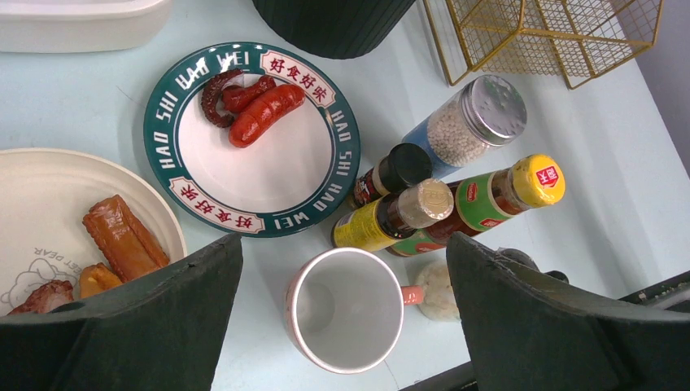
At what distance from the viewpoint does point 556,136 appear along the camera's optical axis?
52.6 centimetres

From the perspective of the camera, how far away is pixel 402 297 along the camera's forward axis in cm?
24.9

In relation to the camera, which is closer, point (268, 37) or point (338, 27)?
point (338, 27)

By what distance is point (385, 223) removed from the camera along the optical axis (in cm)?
26.0

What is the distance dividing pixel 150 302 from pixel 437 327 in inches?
13.41

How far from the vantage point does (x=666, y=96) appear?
2.205 feet

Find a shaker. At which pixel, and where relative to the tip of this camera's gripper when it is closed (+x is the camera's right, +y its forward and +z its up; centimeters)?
(472,122), offset (9.8, 12.1, 7.6)

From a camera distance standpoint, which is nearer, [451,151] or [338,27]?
[451,151]

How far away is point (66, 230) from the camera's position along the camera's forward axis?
0.880 ft

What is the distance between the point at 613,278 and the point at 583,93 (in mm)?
306

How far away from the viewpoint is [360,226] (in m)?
0.29

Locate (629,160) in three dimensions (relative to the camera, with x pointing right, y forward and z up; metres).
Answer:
(0.471, 0.579, 0.059)

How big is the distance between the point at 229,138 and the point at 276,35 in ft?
0.49

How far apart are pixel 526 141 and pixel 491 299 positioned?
461 mm

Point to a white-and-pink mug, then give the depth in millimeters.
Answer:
(345, 309), 302 millimeters

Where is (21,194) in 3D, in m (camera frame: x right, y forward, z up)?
(-0.246, 0.262, 0.001)

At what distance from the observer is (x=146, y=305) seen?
78 millimetres

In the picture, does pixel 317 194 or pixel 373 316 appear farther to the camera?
pixel 317 194

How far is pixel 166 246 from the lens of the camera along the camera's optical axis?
28.5 cm
